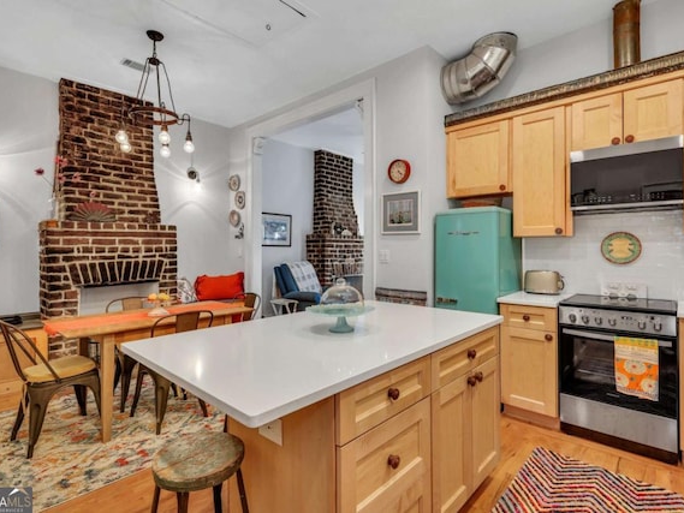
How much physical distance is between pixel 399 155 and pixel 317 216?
11.1ft

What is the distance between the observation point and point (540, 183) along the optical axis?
2.84 m

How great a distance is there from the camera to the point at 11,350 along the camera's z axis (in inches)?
88.9

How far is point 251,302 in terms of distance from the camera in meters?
3.70

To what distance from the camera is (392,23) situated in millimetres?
2834

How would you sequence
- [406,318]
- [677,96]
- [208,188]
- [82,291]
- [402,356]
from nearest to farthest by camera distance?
[402,356] → [406,318] → [677,96] → [82,291] → [208,188]

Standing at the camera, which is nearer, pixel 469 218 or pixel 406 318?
pixel 406 318

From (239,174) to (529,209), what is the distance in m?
3.72

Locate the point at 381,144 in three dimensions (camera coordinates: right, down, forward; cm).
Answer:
(36, -102, 343)

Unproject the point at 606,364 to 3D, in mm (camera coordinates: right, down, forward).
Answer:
(1710, 700, 2432)

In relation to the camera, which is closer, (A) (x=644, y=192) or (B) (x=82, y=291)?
(A) (x=644, y=192)

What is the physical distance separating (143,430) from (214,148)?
376cm

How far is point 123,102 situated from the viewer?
4.14m

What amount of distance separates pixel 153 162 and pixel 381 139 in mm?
2820

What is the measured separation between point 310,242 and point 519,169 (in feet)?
13.3

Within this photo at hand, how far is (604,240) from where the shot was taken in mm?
2856

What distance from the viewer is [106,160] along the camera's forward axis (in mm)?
4046

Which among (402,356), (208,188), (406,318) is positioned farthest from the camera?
(208,188)

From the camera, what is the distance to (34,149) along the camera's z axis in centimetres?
374

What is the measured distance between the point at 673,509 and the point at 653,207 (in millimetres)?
1758

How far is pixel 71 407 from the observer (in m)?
2.94

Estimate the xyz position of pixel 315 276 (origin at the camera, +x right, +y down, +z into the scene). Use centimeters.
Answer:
(-42, 33, 599)
